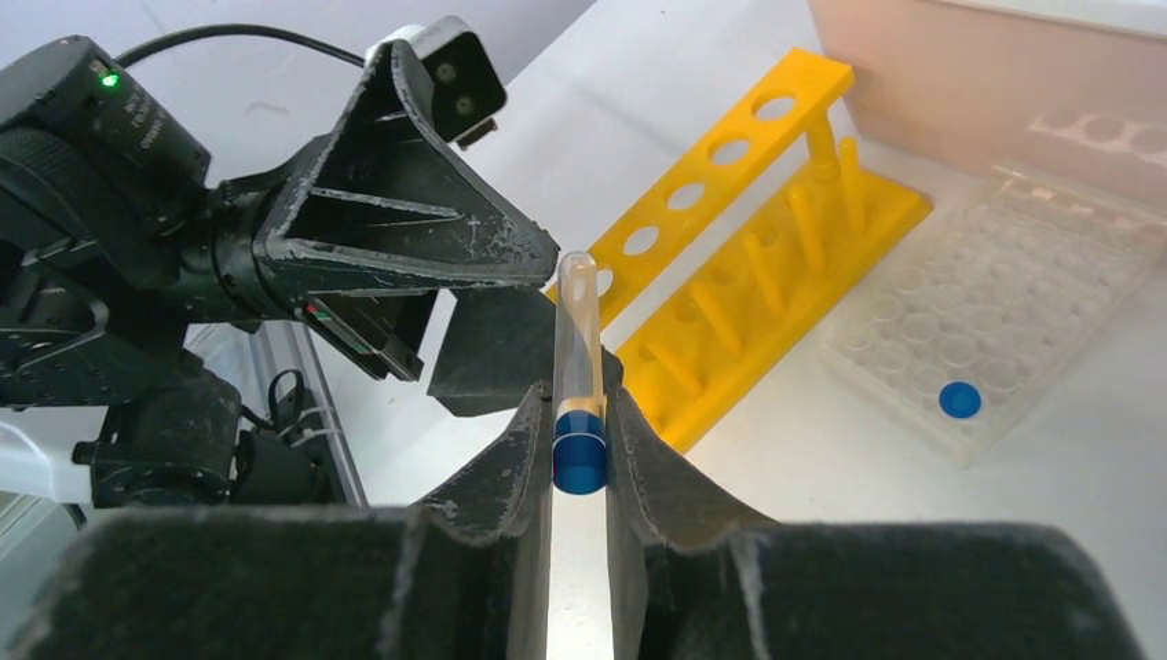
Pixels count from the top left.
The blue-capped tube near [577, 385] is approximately 1 centimetre in width.
